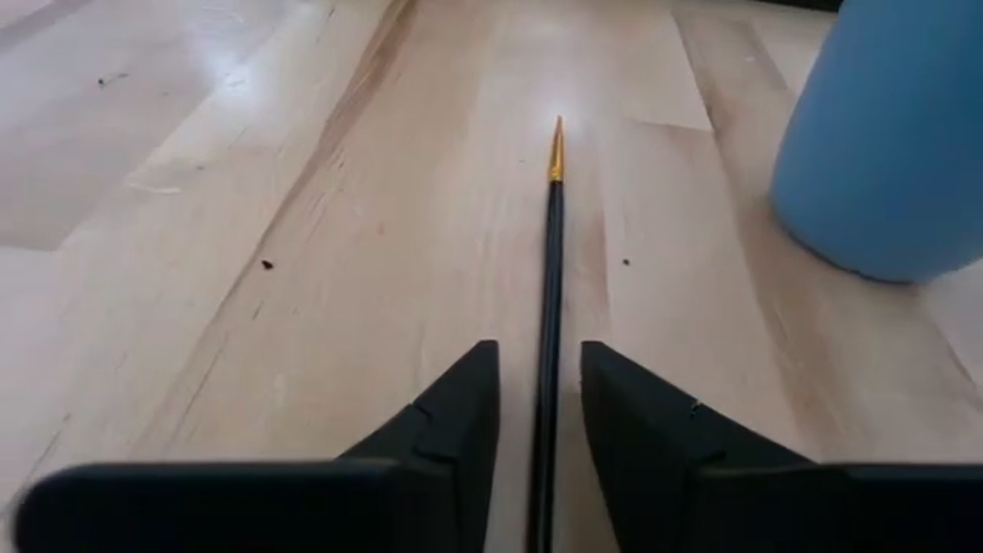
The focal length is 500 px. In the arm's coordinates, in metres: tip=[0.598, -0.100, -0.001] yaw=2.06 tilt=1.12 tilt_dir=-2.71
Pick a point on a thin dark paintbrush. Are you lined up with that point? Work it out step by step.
Thin dark paintbrush: pixel (544, 440)
Going straight down, the gripper lands at: (536, 384)
Offset right in the image ≈ 0.001 m
Offset up in the image ≈ -0.013 m
Image right, in the arm's axes = (cos(yaw), sin(yaw)) = (cos(2.06), sin(2.06)) = (-0.470, 0.883)
Image up, in the arm's axes = (-sin(yaw), cos(yaw)) = (-0.883, -0.470)
Move = offset right × image right + offset up × image up = 0.001 × (-0.470, 0.883) + (-0.013) × (-0.883, -0.470) = (0.011, 0.007) m
New position = tip + move = (0.598, -0.100) + (0.011, 0.007) = (0.609, -0.093) m
Length of the move = √(0.011² + 0.007²) = 0.013 m
Lined up (within 0.02 m)? 0.013 < 0.02, so yes
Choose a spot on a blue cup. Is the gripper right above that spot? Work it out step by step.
Blue cup: pixel (879, 169)
Going straight down, the gripper lands at: (536, 384)
Offset right in the image ≈ 0.087 m
Offset up in the image ≈ 0.048 m
Image right, in the arm's axes = (cos(yaw), sin(yaw)) = (cos(2.06), sin(2.06)) = (-0.470, 0.883)
Image up, in the arm's axes = (-sin(yaw), cos(yaw)) = (-0.883, -0.470)
Move = offset right × image right + offset up × image up = 0.087 × (-0.470, 0.883) + 0.048 × (-0.883, -0.470) = (-0.083, 0.054) m
New position = tip + move = (0.598, -0.100) + (-0.083, 0.054) = (0.515, -0.046) m
Length of the move = √((-0.083)² + 0.054²) = 0.099 m
Lined up (within 0.02 m)? 0.099 ≥ 0.02, so no
